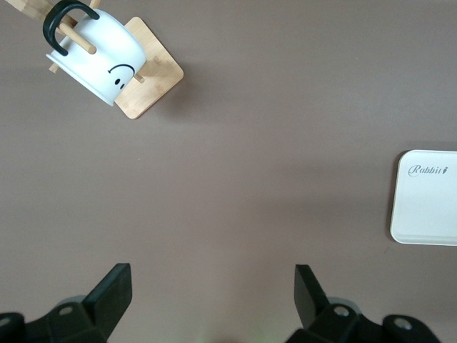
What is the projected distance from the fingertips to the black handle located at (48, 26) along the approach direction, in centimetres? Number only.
15.1
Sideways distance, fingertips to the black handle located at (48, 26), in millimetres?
188 to the left
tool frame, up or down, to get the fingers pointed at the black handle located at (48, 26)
up
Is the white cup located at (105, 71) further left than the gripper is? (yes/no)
Yes
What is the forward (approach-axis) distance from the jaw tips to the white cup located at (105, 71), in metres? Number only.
0.191
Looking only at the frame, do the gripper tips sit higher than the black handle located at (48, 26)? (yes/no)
No
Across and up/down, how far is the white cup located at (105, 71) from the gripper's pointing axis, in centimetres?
14.5 to the left, 17.3 up
